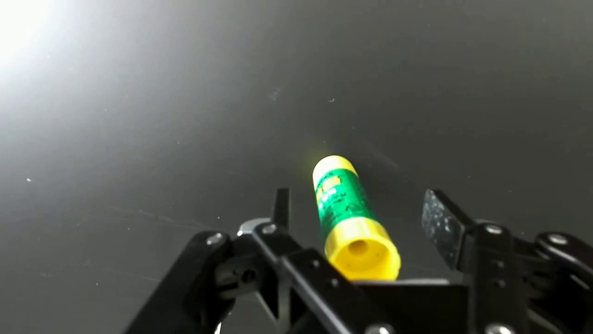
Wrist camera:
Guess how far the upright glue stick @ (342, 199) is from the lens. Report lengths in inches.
About 7.0 inches
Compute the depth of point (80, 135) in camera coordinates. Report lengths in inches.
About 9.3 inches
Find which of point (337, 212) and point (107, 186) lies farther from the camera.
Point (107, 186)
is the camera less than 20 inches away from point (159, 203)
Yes
